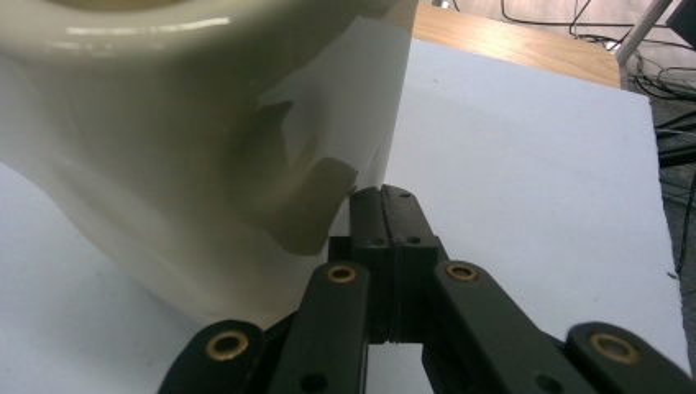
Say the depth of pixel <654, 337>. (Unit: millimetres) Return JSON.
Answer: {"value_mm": 127}
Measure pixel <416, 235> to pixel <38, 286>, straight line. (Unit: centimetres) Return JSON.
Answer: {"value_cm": 13.6}
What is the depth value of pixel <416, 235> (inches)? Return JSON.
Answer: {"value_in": 3.2}
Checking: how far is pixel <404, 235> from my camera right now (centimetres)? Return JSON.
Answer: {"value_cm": 8.1}
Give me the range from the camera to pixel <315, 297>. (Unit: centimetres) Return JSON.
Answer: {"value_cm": 6.3}
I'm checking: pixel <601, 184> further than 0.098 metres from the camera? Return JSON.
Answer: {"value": true}
